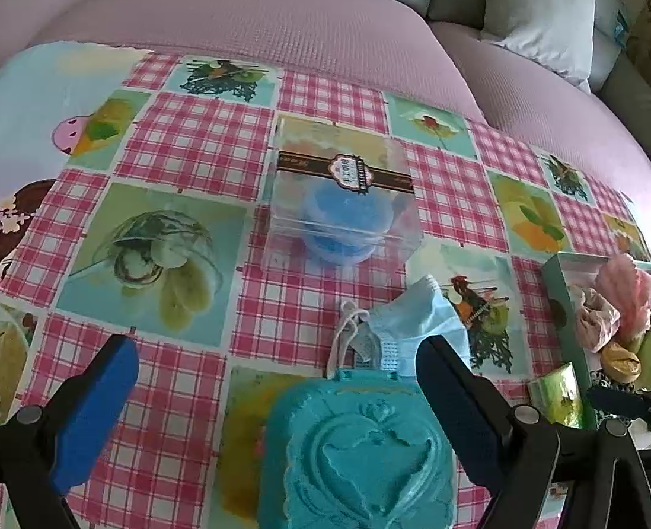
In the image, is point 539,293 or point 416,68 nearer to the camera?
point 539,293

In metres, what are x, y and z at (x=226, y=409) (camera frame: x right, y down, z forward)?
(-0.056, 0.086, 0.197)

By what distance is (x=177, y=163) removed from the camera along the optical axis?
275 mm

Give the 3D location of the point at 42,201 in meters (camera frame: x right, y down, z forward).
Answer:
(-0.219, -0.047, 0.219)

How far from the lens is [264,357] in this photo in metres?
0.220

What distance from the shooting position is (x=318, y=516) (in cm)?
11.0

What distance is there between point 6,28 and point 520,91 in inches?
39.25

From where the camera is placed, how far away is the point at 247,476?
7.13 inches

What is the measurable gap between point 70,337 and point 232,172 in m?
0.181

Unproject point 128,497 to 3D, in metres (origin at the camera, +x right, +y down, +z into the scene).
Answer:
(-0.104, 0.135, 0.152)

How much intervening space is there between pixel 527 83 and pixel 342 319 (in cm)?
72.2

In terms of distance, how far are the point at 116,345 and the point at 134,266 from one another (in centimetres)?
14.4

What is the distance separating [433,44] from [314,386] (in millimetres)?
719

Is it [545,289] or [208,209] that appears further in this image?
[545,289]

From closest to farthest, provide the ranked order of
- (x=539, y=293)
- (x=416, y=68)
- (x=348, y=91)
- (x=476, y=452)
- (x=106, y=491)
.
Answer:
(x=476, y=452), (x=106, y=491), (x=539, y=293), (x=348, y=91), (x=416, y=68)

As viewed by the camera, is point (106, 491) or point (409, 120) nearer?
point (106, 491)

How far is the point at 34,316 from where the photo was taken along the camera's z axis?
180 mm

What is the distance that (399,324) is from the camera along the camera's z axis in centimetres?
23.7

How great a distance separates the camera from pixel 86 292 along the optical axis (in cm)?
20.1

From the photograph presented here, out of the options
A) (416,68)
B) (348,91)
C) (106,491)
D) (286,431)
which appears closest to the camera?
(286,431)

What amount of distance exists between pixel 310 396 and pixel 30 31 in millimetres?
704

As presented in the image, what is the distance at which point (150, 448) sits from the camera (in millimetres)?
171

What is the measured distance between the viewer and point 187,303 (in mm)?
222
